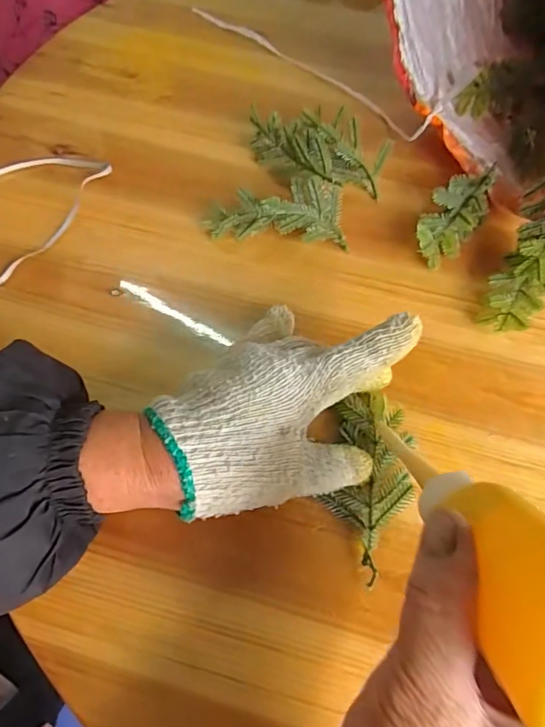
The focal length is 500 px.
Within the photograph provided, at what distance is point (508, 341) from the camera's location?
0.390 metres

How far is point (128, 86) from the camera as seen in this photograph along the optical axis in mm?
547

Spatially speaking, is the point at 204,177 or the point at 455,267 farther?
the point at 204,177

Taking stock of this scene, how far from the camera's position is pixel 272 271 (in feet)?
1.362

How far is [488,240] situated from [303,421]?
0.281 metres

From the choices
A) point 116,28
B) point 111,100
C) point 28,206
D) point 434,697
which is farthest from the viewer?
point 116,28

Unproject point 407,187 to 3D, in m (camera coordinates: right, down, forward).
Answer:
(0.130, -0.170, 0.487)

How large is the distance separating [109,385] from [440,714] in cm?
27.0

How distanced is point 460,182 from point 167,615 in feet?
1.320

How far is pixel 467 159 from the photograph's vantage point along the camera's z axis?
0.483 metres

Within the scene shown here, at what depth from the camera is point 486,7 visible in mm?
538

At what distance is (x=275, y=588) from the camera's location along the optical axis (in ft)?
0.948

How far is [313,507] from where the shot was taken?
0.314 metres

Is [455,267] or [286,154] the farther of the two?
[286,154]

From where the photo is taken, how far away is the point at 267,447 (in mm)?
267

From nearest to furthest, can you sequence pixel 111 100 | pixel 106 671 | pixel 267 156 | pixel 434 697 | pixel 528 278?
1. pixel 434 697
2. pixel 106 671
3. pixel 528 278
4. pixel 267 156
5. pixel 111 100

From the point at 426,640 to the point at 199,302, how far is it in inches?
11.52

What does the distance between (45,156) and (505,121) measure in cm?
46.4

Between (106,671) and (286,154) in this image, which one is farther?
(286,154)

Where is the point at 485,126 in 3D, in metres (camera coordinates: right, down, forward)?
(0.218, -0.242, 0.516)

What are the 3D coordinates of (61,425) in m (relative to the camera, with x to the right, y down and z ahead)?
(-0.108, 0.032, 0.259)

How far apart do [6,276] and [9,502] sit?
0.230m

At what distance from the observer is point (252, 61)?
1.891ft
